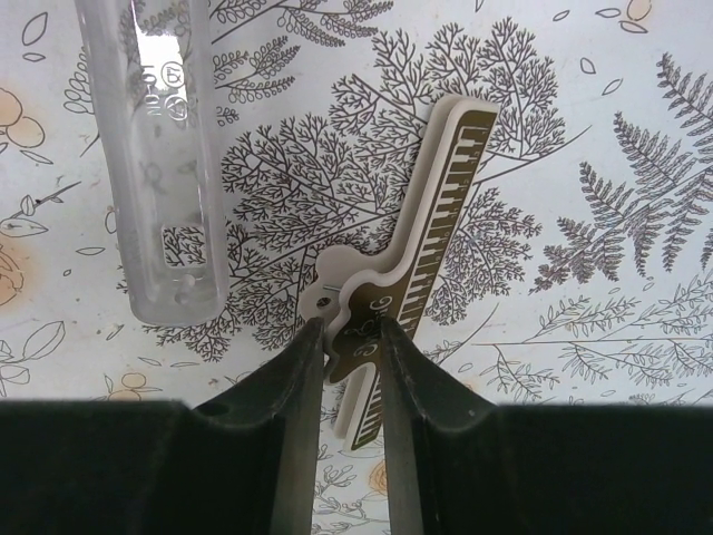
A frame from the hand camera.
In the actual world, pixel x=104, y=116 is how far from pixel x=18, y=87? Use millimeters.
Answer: 19 millimeters
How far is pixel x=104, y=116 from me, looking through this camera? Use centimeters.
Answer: 11.4 centimeters
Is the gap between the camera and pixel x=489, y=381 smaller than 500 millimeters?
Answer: yes
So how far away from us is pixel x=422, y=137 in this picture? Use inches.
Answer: 5.3 inches
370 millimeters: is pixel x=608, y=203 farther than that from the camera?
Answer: no
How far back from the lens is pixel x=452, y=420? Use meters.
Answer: 0.068 meters
